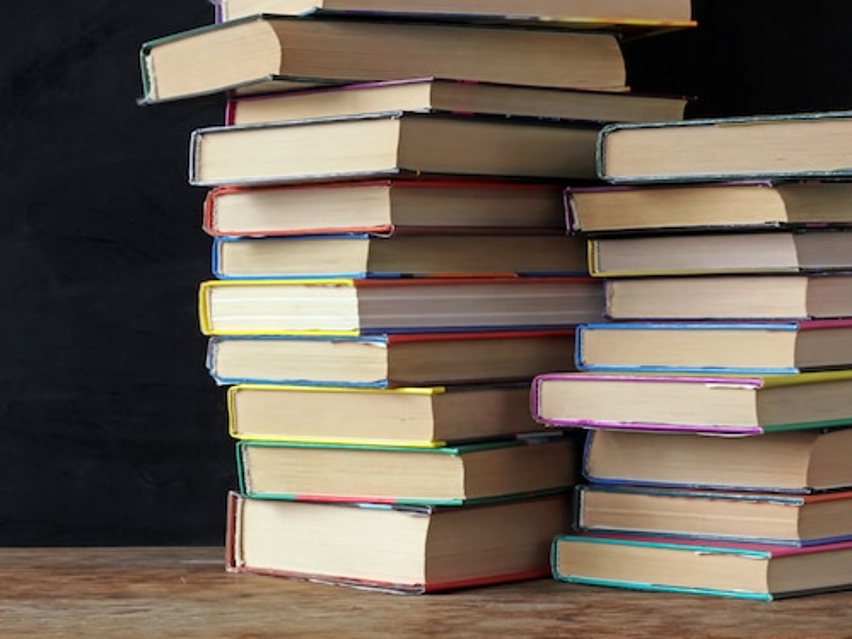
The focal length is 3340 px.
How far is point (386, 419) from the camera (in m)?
1.822
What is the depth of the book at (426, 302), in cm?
183.6
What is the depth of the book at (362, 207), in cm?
183.3
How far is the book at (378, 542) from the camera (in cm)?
183.6
